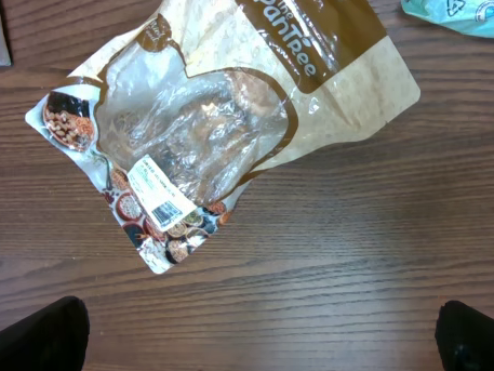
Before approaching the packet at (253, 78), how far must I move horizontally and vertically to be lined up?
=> left by 0.4 inches; up by 1.8 inches
